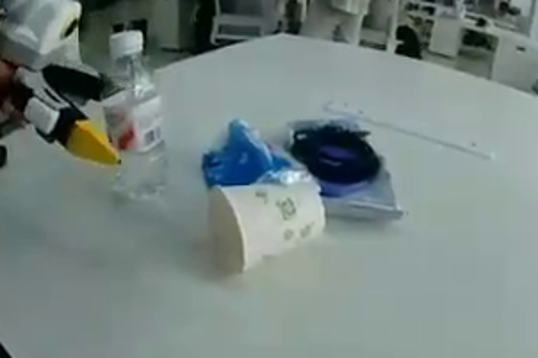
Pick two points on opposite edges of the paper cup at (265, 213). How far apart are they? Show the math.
True size ≈ 5.7 cm
Edge pixels: (264, 186), (268, 258)
Apparent size = √((268 − 264)² + (258 − 186)²) = 72 px
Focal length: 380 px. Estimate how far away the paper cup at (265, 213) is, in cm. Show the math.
Depth = focal length × true size / apparent size = 380 × 5.7 / 72 = 30.1 cm
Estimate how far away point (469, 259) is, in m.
0.34
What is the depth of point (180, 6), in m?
3.75
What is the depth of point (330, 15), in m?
2.00
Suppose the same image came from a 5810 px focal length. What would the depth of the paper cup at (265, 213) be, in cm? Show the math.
Depth = focal length × true size / apparent size = 5810 × 5.7 / 72 = 460.0 cm
